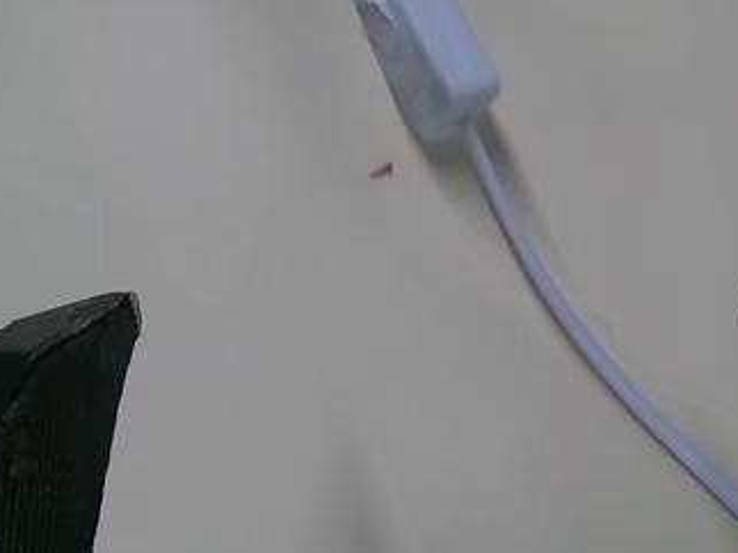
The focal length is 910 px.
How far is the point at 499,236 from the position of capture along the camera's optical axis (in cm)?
22.7

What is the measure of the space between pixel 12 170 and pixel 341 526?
128 millimetres

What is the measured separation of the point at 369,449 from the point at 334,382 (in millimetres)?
17

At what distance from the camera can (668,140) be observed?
238mm

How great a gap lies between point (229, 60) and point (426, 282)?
0.285ft

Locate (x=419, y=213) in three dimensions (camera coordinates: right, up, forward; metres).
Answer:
(0.013, 0.016, 0.230)

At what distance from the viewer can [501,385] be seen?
210 mm

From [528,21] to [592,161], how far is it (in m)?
0.049

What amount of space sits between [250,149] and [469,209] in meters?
0.060

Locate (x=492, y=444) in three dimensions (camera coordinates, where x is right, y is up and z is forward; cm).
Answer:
(2.8, -3.8, 20.5)

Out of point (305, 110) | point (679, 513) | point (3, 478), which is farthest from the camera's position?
point (305, 110)

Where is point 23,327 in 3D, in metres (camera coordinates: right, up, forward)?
(-0.033, -0.005, 0.086)

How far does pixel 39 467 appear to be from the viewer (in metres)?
0.074

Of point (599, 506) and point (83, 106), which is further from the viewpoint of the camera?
point (83, 106)

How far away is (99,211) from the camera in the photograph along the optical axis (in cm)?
23.2

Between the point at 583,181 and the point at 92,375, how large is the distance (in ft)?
0.559

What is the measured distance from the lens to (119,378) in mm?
98

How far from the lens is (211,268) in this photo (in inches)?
8.87

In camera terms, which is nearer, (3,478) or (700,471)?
(3,478)

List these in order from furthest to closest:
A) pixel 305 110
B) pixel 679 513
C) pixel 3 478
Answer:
pixel 305 110 > pixel 679 513 > pixel 3 478

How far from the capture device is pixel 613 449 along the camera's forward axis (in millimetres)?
203

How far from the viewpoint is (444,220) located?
229 millimetres

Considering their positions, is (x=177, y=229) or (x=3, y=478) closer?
(x=3, y=478)
